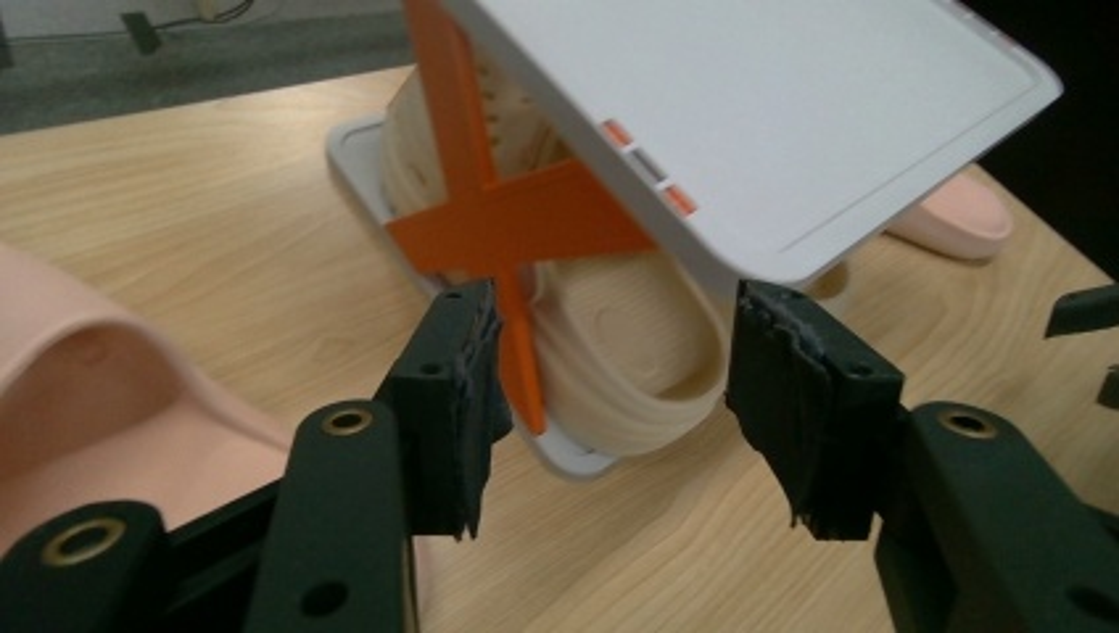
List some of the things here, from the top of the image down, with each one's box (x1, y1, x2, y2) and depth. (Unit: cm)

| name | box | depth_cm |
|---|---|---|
| orange and white rack | [330, 0, 1061, 477] | 17.5 |
| beige clog shoe | [380, 58, 728, 456] | 27.9 |
| pink slipper | [0, 245, 290, 551] | 22.9 |

